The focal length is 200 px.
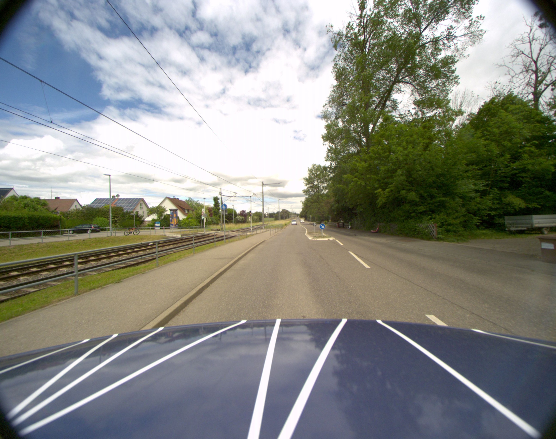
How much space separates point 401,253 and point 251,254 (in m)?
7.23

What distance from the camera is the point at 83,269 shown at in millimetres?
9418

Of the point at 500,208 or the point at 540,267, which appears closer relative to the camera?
the point at 540,267

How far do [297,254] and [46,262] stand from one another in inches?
550

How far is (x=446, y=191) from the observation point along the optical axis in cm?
1481

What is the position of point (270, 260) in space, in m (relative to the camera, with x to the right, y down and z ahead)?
(-0.36, 1.61, 8.04)

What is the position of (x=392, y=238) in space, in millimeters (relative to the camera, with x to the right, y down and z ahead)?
(9271, 1344, 16031)

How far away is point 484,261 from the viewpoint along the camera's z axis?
7640 millimetres

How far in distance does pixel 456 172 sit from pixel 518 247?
5497 millimetres

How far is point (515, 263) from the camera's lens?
710 centimetres

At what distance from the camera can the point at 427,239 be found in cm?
1309

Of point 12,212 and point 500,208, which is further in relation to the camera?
point 12,212

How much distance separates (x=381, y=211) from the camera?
64.2ft

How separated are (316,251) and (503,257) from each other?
24.5ft

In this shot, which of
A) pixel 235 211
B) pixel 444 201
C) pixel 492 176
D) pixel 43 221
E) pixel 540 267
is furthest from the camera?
pixel 235 211

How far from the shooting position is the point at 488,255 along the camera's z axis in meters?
8.41

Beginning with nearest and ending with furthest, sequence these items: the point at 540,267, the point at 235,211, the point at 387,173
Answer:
the point at 540,267 < the point at 387,173 < the point at 235,211

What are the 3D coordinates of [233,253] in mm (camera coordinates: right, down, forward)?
(-2237, 1539, 9479)

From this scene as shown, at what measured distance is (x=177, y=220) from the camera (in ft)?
127

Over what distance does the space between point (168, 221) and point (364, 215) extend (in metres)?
37.4

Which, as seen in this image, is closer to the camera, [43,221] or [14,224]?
[14,224]

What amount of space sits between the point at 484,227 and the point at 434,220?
26.6ft

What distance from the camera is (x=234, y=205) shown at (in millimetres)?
54705
